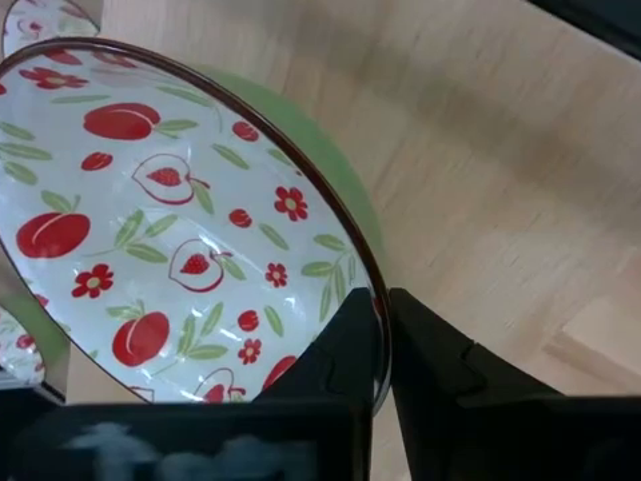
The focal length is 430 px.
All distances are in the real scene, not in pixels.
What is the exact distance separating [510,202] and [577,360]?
0.224 metres

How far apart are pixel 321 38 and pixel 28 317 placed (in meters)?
0.542

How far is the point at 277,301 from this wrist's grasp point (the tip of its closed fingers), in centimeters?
4.8

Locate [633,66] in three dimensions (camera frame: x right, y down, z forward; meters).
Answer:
(0.077, -0.043, 0.101)

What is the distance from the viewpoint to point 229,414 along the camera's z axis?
34mm

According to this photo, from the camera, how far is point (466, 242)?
0.457 ft

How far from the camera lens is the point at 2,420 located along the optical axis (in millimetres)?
821

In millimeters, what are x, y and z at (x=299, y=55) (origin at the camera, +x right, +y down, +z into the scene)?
(-7, -60, 140)

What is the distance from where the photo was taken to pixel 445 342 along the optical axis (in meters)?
0.074

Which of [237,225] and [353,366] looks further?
[237,225]

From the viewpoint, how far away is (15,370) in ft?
1.889

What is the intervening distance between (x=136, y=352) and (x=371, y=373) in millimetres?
108

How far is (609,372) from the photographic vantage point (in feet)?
0.928

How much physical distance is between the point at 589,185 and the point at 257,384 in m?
0.116

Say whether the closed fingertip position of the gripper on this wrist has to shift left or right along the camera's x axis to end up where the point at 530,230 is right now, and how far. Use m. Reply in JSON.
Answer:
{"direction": "right", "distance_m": 0.047}

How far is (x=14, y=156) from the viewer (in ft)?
0.441

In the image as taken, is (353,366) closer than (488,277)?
Yes

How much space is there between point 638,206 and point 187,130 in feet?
0.422

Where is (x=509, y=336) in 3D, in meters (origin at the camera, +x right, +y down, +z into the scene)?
(0.065, 0.033, 0.145)

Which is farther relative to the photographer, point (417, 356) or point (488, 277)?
point (488, 277)

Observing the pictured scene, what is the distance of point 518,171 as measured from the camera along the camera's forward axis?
0.123 meters

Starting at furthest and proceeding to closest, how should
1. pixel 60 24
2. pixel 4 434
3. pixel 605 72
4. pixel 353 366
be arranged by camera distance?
1. pixel 4 434
2. pixel 60 24
3. pixel 605 72
4. pixel 353 366

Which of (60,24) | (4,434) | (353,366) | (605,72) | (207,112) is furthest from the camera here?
(4,434)

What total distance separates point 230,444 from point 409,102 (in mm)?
118

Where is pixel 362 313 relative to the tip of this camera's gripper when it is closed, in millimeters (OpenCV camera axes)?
(-9, -4, -20)

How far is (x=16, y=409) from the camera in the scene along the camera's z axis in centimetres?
77.2

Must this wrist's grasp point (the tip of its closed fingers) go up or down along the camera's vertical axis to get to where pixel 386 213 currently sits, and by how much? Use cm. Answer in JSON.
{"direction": "up", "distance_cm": 2.8}
